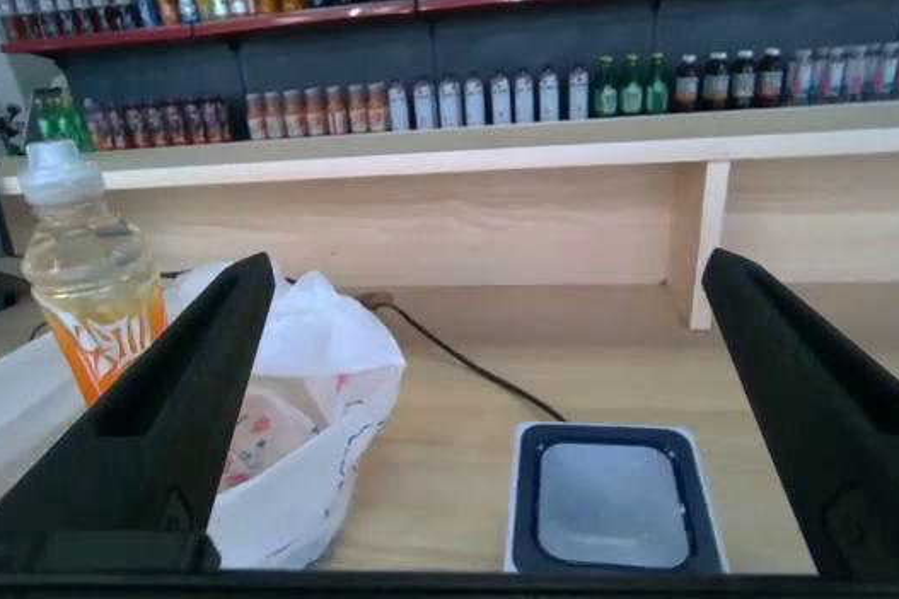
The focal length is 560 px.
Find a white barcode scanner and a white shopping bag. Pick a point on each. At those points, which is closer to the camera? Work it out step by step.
White barcode scanner: at (616, 495), depth ≈ 27.2 cm
White shopping bag: at (309, 386), depth ≈ 40.0 cm
Compare the depths: 27.2 < 40.0
Closer: white barcode scanner
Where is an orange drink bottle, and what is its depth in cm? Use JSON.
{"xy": [87, 277], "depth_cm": 32.1}
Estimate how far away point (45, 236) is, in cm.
31.7
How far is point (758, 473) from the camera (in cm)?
36.0
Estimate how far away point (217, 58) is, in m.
2.07
